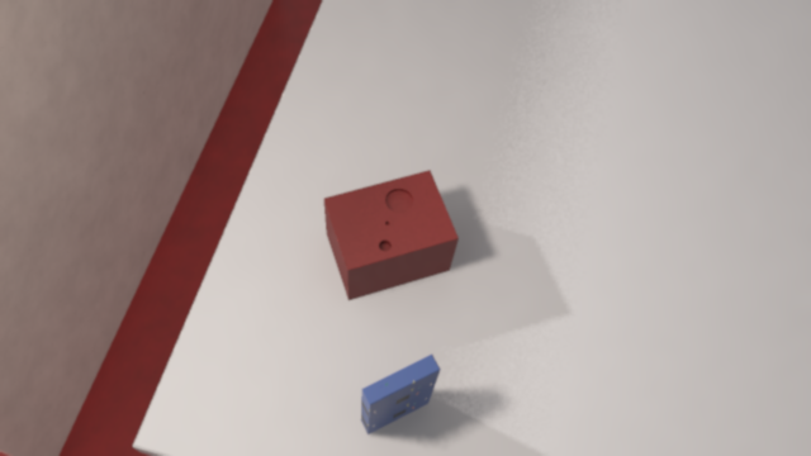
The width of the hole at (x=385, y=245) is 1.2 cm.
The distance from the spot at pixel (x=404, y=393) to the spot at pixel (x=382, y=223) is 17.0 cm.
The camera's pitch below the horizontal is 63°.
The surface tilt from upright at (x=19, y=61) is 0°.
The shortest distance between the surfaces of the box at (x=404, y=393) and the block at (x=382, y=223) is 10.9 cm.
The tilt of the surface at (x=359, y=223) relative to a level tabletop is 0°.
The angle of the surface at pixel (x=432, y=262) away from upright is 0°.
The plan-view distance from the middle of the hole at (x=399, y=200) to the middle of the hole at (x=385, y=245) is 5.1 cm.
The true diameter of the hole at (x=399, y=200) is 2.7 cm.
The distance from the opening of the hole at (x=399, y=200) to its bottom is 0.5 cm.
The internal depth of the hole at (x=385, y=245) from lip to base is 0.8 cm.
